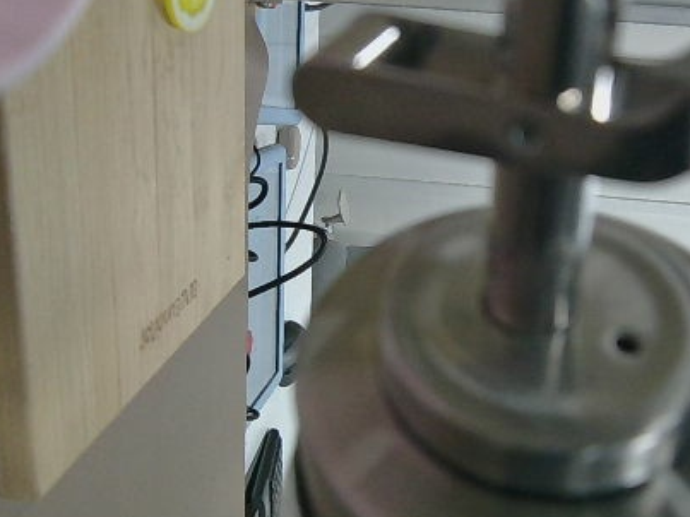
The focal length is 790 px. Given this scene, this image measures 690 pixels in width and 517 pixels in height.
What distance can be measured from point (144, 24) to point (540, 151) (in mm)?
257

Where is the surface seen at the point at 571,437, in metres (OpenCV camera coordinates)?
(0.033, 0.026, 0.114)

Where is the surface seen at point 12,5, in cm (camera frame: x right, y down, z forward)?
(-2.8, -2.1, 6.9)

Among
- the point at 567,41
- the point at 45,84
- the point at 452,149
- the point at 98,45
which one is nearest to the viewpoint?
the point at 567,41

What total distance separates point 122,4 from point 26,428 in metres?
0.16

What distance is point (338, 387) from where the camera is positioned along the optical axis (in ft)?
0.46

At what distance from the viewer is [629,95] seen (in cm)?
12.2

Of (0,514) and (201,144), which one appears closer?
(0,514)

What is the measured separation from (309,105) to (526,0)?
50 millimetres

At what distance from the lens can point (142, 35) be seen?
334mm

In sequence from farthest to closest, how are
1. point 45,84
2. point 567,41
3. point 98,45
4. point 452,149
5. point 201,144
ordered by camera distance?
point 201,144
point 98,45
point 45,84
point 452,149
point 567,41

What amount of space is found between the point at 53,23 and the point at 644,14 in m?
0.46

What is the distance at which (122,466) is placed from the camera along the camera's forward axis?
40.2 cm

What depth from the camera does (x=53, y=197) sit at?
282 millimetres

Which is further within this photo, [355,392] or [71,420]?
[71,420]

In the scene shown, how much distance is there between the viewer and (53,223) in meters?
0.28

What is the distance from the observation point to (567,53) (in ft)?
0.36

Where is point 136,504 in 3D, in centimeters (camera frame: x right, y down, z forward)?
(-10.6, 12.6, 42.4)

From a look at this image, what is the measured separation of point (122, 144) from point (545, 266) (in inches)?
9.47

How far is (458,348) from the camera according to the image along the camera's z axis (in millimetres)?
130

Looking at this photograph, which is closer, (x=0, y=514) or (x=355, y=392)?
(x=355, y=392)

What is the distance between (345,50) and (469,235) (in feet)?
0.14

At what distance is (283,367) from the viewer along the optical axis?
1.02 metres
